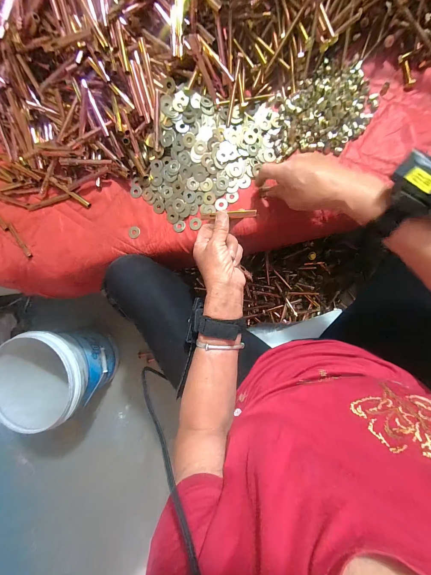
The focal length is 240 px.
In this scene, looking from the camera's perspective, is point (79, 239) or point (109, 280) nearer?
point (109, 280)

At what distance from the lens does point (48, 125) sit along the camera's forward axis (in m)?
0.454

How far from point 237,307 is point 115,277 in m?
0.216

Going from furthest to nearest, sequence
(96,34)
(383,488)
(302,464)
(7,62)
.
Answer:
(7,62), (96,34), (302,464), (383,488)

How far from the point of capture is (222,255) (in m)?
0.332

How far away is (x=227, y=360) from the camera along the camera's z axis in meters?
0.336

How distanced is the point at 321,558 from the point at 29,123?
0.682 metres

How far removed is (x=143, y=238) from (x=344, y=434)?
1.310ft

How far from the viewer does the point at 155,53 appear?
403 mm

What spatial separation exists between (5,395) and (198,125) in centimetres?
84.7

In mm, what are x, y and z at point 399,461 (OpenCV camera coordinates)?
(146, 138, 194)

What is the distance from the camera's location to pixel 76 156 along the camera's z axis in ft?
1.410

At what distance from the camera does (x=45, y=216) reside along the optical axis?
1.555ft

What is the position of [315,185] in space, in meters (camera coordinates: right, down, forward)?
(0.122, -0.126, 0.300)

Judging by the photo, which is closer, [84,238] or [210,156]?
[210,156]

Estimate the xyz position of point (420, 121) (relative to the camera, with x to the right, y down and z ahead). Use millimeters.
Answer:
(312, -253, 372)

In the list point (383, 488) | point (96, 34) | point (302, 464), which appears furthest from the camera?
point (96, 34)

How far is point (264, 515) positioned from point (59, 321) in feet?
3.657

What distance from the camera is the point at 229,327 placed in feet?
1.068

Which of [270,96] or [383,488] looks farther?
[270,96]

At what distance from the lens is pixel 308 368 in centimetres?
34.9

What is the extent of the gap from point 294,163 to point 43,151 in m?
0.443

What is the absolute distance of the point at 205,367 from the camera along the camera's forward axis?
326 millimetres
